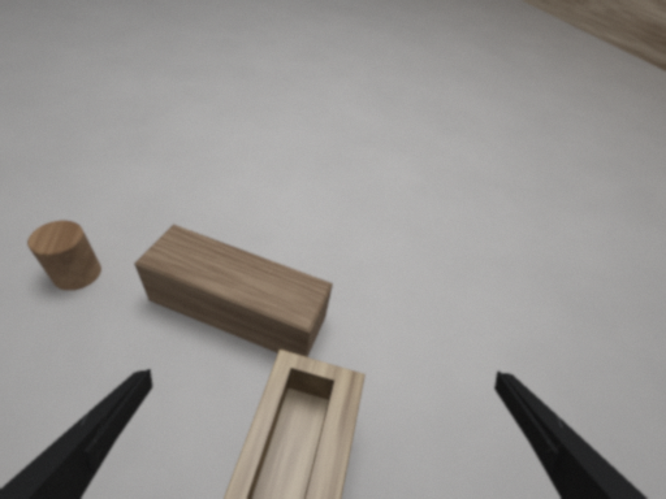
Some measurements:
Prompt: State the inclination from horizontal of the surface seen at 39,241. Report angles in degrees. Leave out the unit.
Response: 0

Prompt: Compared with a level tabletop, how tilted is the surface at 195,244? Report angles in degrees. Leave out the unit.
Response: 0

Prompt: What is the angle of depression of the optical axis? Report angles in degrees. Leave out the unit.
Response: 47

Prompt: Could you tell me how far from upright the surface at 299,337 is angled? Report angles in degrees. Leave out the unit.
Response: 0

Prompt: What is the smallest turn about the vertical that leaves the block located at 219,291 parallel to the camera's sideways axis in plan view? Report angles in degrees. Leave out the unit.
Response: 20

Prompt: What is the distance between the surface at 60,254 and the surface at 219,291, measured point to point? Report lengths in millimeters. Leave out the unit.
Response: 84

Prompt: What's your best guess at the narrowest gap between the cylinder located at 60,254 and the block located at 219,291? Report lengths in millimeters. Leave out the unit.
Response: 35

